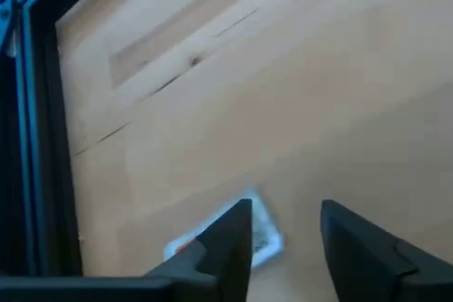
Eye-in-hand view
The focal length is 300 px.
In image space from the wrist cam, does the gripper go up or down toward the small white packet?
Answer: Down.
